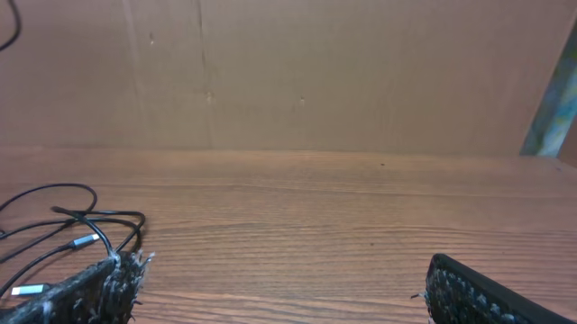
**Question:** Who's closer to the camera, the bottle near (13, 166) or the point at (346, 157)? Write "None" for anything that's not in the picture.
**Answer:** None

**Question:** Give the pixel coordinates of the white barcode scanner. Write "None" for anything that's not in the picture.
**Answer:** None

